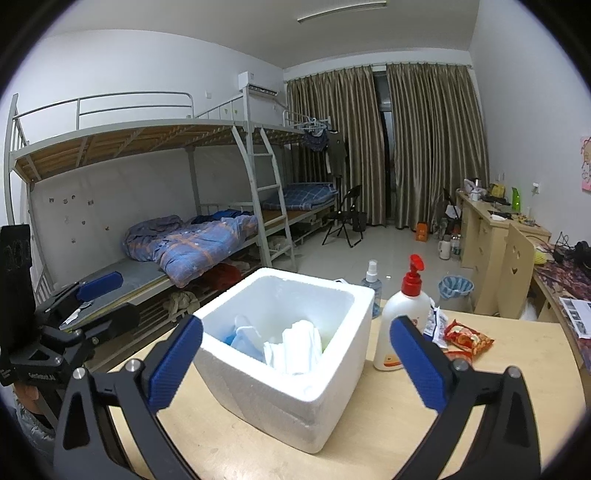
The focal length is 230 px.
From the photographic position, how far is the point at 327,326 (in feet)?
0.998

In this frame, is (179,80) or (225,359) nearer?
(225,359)

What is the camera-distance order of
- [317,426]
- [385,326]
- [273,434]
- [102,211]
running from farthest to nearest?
[102,211]
[385,326]
[273,434]
[317,426]

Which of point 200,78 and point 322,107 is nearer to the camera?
point 200,78

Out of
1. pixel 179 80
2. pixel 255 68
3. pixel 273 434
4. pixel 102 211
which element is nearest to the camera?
pixel 273 434

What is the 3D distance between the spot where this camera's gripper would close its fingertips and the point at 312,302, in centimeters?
18.2

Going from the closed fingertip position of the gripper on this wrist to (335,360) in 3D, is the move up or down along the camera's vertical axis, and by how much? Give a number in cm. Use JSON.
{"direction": "down", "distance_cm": 5.5}

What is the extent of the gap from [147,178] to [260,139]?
4.318 ft

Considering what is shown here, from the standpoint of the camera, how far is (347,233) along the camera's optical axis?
3301 millimetres

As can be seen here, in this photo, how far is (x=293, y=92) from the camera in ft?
11.171

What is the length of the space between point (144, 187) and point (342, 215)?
8.140 feet

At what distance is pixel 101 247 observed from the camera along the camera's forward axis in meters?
1.561

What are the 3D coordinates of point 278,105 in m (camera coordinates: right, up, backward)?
(-0.308, 2.586, -3.402)

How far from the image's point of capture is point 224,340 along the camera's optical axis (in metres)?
0.264

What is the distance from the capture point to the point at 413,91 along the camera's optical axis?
2.402m

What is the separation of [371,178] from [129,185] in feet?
10.854

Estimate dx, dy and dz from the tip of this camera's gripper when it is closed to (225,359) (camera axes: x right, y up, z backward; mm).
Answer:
(-63, -59, -50)

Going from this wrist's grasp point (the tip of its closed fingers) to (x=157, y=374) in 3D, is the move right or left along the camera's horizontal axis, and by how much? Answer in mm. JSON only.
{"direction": "left", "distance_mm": 52}

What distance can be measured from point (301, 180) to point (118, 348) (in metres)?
3.740

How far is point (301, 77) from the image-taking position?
3.209 m

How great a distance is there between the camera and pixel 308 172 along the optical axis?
385.8 centimetres

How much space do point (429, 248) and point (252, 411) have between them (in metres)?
2.934

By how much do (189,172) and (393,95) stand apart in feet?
10.177

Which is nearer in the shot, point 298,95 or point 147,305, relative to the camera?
point 147,305

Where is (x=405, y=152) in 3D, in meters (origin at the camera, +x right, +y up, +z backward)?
(1.634, 1.486, -2.876)

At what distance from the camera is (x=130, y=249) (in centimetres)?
163.6

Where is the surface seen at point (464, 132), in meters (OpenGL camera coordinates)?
(2.448, 1.722, -2.250)
